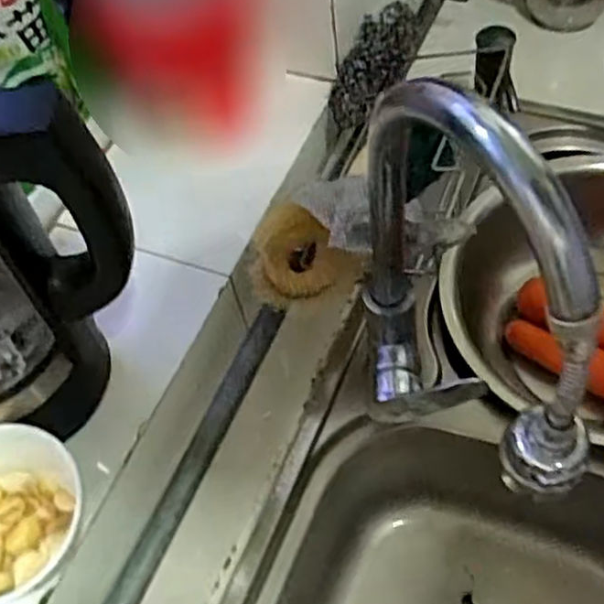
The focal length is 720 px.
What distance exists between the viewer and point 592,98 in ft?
3.145

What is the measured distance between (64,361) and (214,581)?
203mm

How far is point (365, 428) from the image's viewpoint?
61.2 centimetres

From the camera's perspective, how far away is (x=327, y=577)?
2.293 ft

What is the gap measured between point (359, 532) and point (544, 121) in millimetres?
470

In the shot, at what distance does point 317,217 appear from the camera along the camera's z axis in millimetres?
576

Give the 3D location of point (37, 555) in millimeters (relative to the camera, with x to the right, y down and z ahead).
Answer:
(-163, 158, 445)

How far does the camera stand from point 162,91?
2.307 feet

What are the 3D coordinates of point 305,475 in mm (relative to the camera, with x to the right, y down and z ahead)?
(4, 144, 585)

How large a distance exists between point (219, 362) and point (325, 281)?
0.361ft

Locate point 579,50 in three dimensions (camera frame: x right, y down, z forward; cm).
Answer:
(36.1, -32.2, 94.2)

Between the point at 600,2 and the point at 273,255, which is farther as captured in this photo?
the point at 600,2

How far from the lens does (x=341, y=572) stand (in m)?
0.706

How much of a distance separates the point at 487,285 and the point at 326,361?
0.696 ft

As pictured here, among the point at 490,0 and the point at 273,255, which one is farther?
the point at 490,0

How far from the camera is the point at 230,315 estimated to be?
58.4cm

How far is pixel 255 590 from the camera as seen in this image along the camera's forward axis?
0.543 metres

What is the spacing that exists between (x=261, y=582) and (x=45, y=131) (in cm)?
36.8

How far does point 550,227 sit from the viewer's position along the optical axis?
1.116 feet

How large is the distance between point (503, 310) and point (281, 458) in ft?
0.999
